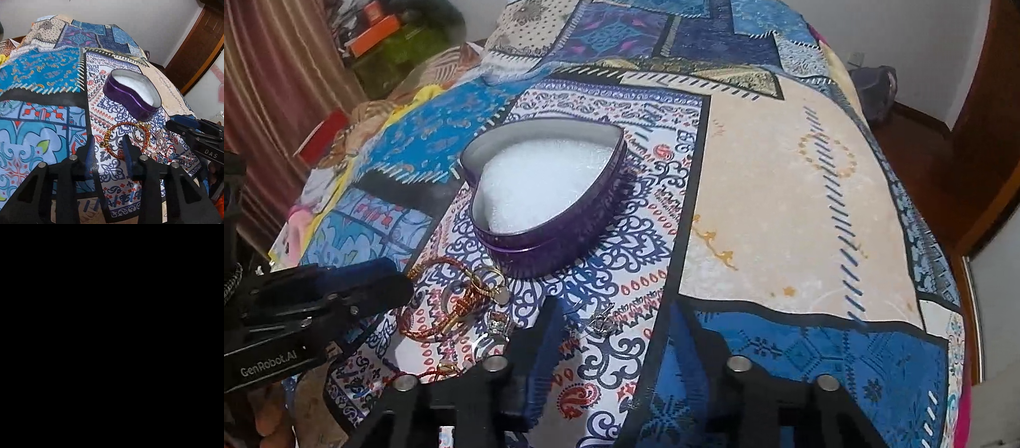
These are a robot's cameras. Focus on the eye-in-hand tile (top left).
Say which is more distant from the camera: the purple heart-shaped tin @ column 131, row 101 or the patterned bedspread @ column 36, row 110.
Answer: The purple heart-shaped tin
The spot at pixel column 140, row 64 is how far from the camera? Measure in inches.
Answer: 12.9 in
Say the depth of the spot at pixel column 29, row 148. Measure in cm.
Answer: 8.5 cm
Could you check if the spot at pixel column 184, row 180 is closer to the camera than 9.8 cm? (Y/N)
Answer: Y
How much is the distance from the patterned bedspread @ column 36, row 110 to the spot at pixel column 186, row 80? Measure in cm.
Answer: 202.2 cm
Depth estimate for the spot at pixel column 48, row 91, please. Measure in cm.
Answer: 14.0 cm
